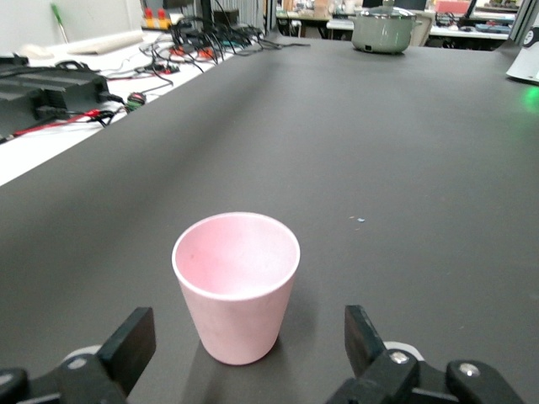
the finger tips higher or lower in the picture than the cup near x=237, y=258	Lower.
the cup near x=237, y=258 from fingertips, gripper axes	0.02 meters left, 0.02 meters up, 0.08 meters forward.
